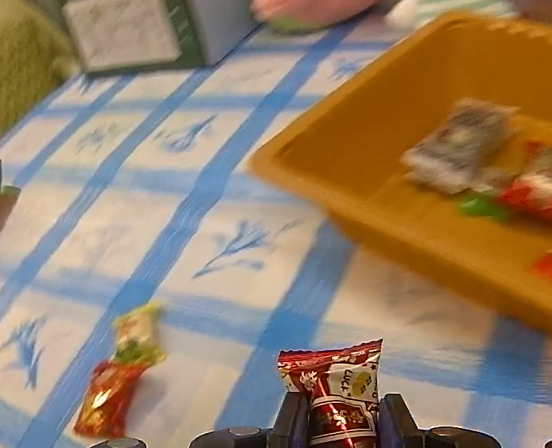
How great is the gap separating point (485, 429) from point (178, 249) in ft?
0.75

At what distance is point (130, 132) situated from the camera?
0.51 metres

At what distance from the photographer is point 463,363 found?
247 millimetres

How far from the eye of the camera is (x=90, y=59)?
644mm

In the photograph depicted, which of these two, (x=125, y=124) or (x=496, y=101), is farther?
(x=125, y=124)

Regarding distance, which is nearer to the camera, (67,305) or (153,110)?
(67,305)

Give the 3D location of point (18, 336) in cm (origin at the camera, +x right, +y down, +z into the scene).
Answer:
(-18.3, 7.4, 35.5)

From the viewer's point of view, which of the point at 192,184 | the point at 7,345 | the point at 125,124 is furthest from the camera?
the point at 125,124

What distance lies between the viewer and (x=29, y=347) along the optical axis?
34.4 centimetres

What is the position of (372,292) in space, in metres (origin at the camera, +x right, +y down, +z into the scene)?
(0.052, 0.037, 0.295)

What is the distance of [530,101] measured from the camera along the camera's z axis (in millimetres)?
350

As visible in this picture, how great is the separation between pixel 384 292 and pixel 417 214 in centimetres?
5.8

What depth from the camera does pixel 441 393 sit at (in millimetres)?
238

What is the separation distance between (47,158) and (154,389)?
0.34 meters

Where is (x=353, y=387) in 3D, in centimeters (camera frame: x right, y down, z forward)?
(1.9, 4.1, 13.5)

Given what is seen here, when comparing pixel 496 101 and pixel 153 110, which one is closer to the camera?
pixel 496 101

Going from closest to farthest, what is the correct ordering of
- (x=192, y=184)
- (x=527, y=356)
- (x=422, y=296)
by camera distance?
(x=527, y=356) < (x=422, y=296) < (x=192, y=184)

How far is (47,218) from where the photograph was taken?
0.45 meters

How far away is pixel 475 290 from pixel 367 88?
0.474 ft

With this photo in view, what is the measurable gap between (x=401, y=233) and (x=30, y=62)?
4.223ft

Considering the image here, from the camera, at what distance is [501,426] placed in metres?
0.22

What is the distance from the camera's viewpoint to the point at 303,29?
1.912 ft

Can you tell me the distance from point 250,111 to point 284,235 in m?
0.17
